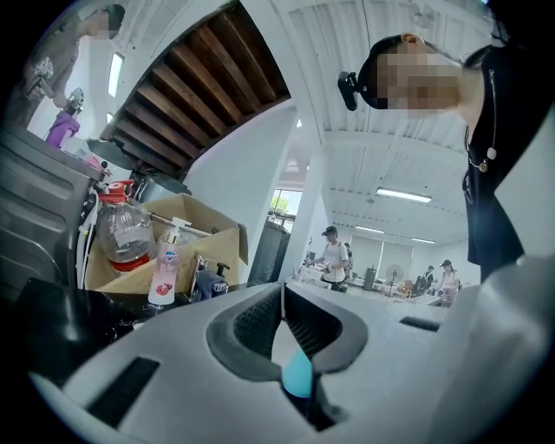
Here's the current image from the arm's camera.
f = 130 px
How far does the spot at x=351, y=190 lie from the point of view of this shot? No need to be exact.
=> 3.0 m.
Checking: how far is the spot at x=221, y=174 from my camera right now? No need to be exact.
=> 1.5 m.
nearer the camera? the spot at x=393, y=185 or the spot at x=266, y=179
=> The spot at x=266, y=179.
